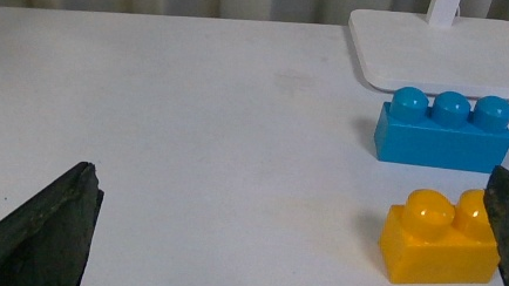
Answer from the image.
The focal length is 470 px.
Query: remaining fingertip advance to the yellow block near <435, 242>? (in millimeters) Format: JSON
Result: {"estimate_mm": 114}
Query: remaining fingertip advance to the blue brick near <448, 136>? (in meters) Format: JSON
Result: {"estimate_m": 0.221}
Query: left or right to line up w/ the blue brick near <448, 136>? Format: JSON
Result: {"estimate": "right"}
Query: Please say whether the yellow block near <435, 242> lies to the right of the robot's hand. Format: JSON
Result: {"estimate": true}
